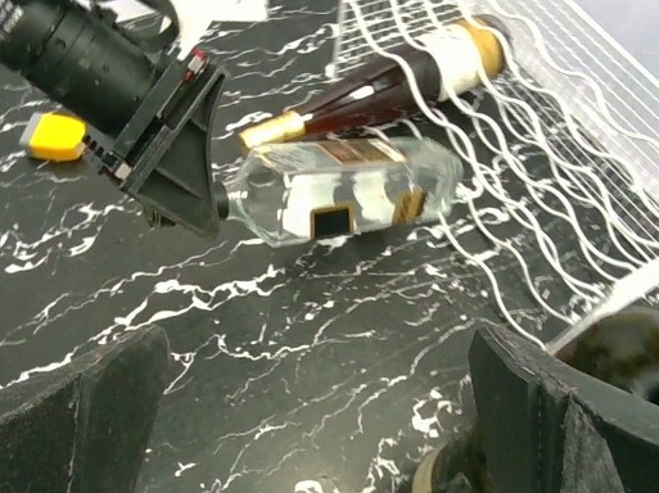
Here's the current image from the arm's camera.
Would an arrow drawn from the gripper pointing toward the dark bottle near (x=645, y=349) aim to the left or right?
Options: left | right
right
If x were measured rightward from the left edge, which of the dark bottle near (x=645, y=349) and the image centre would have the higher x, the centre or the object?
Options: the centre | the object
the object
